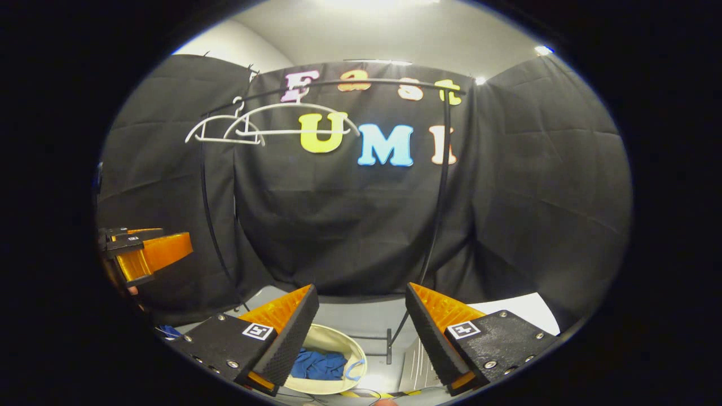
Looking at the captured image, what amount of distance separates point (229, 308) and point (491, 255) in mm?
1734

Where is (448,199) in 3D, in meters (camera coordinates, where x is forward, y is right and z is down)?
(1.103, 0.572, -0.055)

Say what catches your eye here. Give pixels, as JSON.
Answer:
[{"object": "white sheet", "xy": [525, 309]}, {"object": "hangers", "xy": [270, 126]}, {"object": "hamper", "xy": [338, 341]}]

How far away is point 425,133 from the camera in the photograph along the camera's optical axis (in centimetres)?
102.3

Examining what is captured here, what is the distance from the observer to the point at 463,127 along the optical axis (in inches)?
37.67

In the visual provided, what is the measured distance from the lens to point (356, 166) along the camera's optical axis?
1094 mm

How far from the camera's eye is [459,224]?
3.690 ft

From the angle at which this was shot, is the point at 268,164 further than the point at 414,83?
Yes

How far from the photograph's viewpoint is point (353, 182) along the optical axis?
3.661 feet

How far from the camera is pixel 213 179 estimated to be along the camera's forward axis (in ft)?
2.947

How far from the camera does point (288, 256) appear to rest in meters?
1.234

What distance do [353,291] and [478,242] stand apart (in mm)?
1005

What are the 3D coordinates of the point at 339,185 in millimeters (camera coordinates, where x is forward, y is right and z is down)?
(1120, -145, -152)

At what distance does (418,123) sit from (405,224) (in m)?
0.754

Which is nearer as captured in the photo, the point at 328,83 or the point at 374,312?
the point at 328,83

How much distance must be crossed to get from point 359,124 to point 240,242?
4.222 ft

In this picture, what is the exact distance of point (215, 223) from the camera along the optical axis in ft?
3.044

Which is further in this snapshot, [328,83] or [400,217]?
[400,217]
